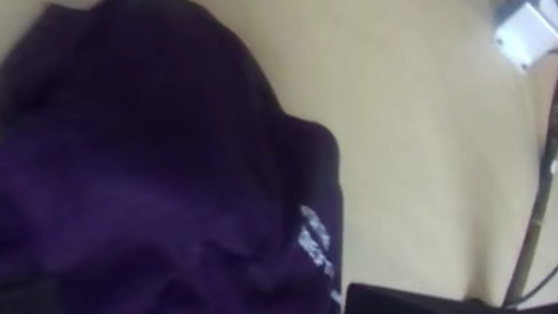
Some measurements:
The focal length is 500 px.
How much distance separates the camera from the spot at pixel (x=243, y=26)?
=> 37.8 centimetres.
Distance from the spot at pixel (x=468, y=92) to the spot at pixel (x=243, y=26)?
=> 22.4 centimetres.
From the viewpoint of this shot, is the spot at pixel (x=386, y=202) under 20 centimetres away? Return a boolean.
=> False
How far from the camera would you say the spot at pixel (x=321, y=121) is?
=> 37.0 centimetres.
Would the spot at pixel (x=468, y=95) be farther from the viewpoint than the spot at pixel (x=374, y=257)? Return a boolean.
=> True
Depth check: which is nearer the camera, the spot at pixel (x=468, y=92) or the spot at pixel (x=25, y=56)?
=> The spot at pixel (x=25, y=56).
